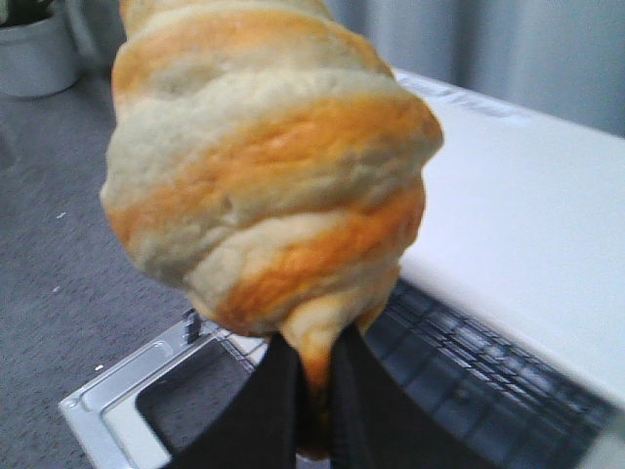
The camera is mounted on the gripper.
(1) Is the point at <17, 342> less than 0.9 m out from the lens?
Solution: Yep.
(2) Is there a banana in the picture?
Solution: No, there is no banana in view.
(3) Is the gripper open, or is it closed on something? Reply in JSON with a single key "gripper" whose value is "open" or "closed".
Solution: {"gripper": "closed"}
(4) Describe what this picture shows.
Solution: A twisted, golden-brown and cream piece of what looks like bread is held up close to the camera by dark gripper fingers, with a blurry grey surface, a black rack-like object and a large white object behind it.
(5) What's the camera depth reading for the point at <231, 73>? In m, please.
Solution: ~0.092 m.
(6) Depth estimate for the point at <165, 163>, please. In m, please.
Solution: ~0.092 m.
(7) Nearer to camera: the point at <491, 136>, or the bread located at <269, 187>?
Solution: The bread located at <269, 187>.
